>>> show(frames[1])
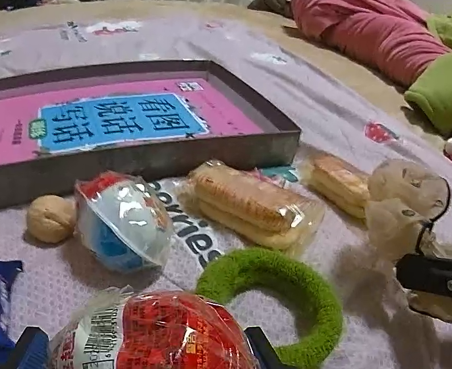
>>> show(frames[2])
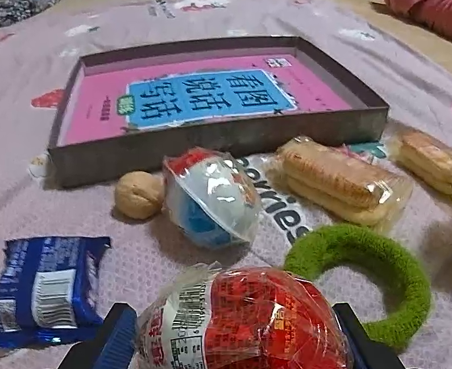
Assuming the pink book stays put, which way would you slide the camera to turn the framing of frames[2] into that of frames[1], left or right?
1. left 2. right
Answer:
2.
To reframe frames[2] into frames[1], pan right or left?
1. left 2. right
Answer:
2.
